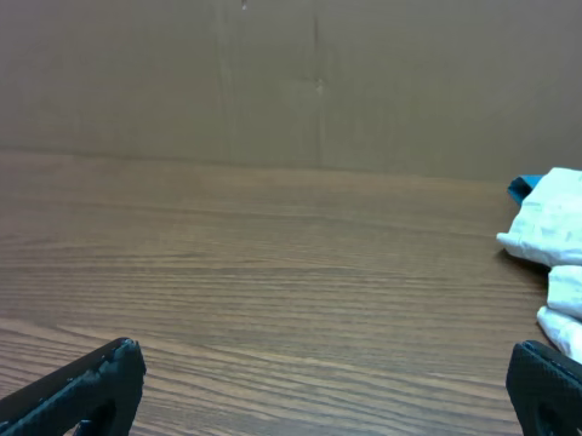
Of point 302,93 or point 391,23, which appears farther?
point 302,93

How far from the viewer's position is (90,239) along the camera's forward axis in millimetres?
479

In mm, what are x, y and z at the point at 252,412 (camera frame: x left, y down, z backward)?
(26, 134, -273)

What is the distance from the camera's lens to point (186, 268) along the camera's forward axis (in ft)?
1.385

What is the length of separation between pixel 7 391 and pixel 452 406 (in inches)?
12.55

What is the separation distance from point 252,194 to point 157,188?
147mm

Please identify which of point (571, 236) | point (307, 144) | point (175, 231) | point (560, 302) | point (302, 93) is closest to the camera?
point (560, 302)

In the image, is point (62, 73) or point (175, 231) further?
point (62, 73)

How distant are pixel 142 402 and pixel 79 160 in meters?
0.544

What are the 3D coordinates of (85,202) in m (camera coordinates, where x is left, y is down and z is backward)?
(0.279, -0.021, -0.562)

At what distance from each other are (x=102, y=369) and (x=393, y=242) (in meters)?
0.394

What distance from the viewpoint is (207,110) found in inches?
24.75

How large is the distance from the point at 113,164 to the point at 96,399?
670 mm

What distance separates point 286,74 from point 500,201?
13.83 inches

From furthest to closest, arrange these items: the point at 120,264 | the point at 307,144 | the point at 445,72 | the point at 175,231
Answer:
1. the point at 307,144
2. the point at 445,72
3. the point at 175,231
4. the point at 120,264

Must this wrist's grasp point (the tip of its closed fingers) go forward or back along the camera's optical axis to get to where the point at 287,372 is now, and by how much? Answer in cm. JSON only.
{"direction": "forward", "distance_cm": 20.5}

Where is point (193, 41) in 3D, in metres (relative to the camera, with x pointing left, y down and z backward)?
(0.140, -0.256, -0.580)

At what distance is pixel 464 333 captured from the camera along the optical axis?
32.0 cm

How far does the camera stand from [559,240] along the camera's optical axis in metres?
0.354

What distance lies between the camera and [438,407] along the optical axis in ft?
0.870

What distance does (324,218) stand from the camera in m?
0.498

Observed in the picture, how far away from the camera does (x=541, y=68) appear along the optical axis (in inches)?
19.31

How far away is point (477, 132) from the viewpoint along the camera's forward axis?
0.550 meters

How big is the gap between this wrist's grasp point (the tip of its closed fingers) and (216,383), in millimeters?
228

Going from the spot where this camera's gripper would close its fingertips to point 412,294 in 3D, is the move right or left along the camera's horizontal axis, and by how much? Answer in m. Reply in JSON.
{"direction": "right", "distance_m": 0.108}

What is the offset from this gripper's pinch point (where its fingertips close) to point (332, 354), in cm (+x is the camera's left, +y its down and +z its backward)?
(-2.6, 7.4, -21.7)
